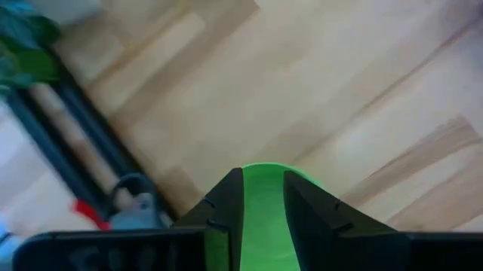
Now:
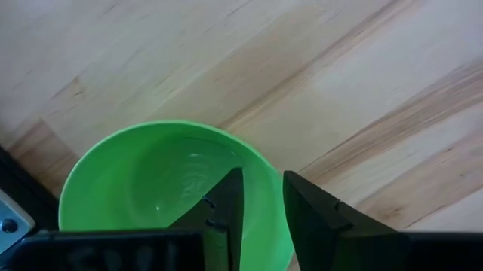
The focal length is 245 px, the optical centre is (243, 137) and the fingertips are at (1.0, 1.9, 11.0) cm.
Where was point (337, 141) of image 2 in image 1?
[367, 174]
